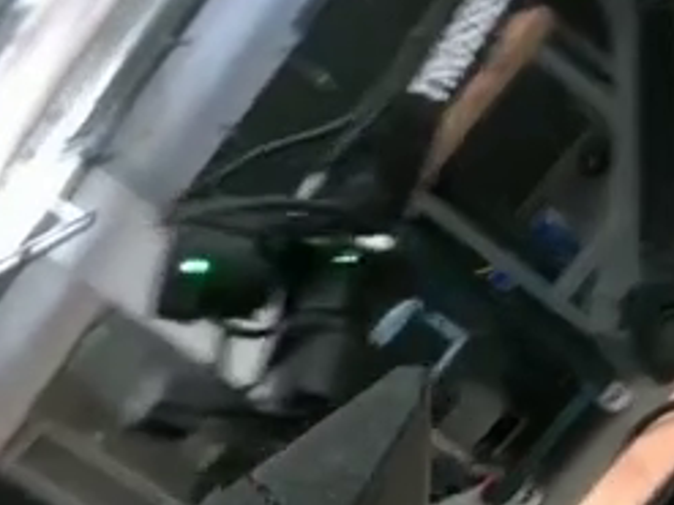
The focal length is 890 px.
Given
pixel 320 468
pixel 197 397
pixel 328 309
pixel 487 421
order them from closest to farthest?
pixel 320 468
pixel 197 397
pixel 328 309
pixel 487 421

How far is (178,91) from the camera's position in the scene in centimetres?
443.4

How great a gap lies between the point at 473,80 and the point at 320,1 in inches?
150.66

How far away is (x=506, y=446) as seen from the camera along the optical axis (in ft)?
8.99

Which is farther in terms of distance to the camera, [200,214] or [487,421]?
[487,421]

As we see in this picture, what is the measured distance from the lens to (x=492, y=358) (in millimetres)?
2685

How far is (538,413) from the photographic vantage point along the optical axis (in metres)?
2.71

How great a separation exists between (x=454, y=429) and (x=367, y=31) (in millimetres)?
2170

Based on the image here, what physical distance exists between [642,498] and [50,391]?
4.40 meters

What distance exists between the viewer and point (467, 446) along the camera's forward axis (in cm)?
276.4

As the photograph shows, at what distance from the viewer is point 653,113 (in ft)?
1.76

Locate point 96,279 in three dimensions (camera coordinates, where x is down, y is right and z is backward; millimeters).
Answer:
(135, -1156, -4616)

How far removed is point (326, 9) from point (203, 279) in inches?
152.66

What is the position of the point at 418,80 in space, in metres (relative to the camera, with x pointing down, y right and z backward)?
(-0.104, 0.051, -0.532)

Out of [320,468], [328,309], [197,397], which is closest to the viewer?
[320,468]

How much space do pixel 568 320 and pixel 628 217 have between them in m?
2.08

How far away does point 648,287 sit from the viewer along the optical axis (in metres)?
0.53

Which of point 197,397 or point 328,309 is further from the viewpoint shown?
point 328,309

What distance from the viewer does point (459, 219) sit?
2541mm

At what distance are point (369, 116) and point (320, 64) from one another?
3832 mm

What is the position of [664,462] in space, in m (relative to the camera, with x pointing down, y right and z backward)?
(0.163, 0.253, -0.651)

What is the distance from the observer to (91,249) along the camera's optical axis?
180.90 inches
